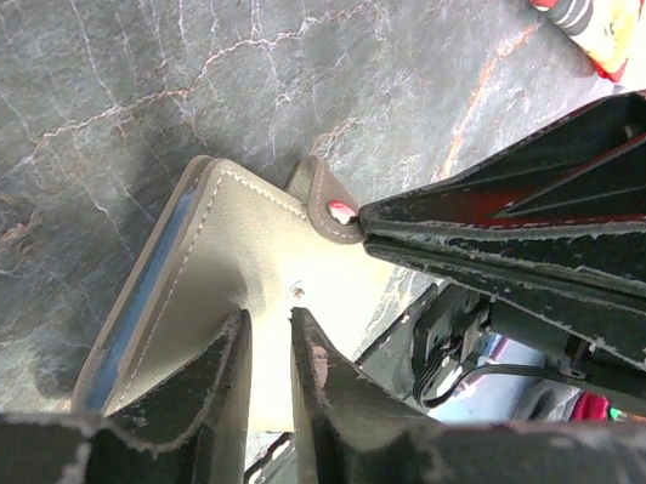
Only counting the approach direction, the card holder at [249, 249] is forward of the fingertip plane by 0.012 metres.
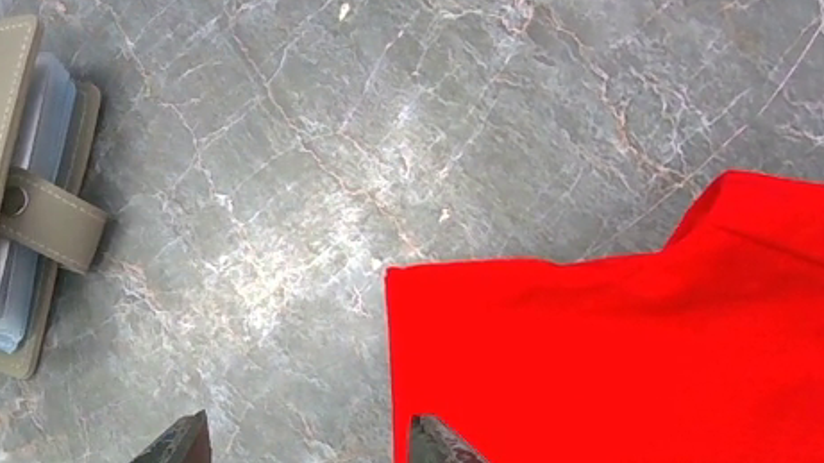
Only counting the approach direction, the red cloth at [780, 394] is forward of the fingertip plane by 0.021 metres.
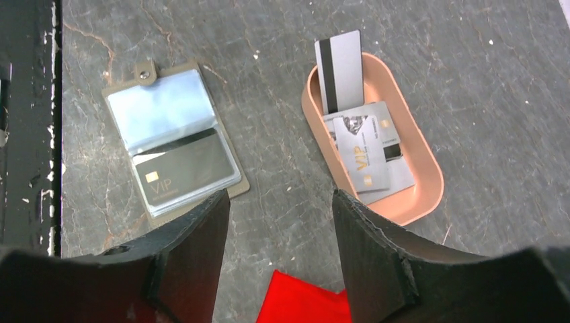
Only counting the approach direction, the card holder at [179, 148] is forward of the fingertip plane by 0.116 metres.
